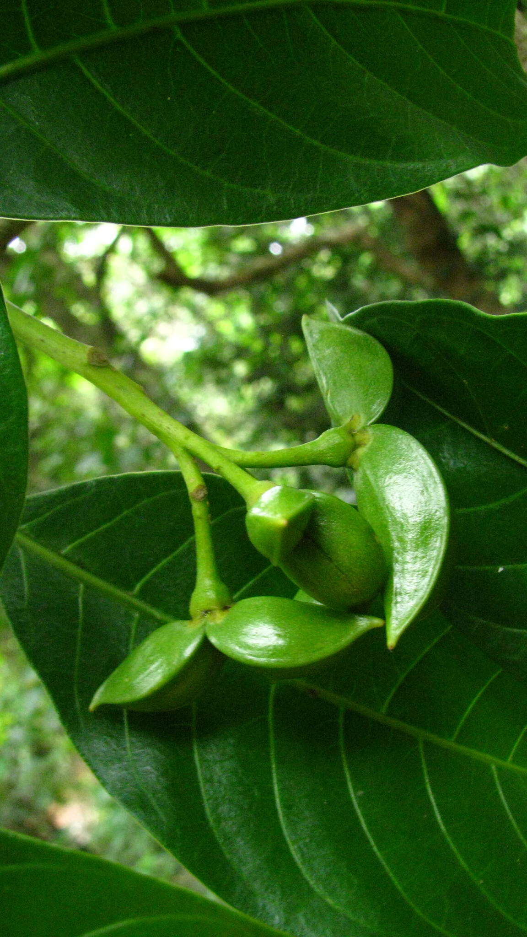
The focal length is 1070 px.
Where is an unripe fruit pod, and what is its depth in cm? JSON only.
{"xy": [286, 633], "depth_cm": 16.7}
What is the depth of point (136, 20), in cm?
19.2
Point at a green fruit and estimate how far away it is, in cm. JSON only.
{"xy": [404, 521], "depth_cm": 17.0}
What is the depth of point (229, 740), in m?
0.206
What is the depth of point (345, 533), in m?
0.167
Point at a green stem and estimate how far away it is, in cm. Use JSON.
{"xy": [128, 398], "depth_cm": 18.8}
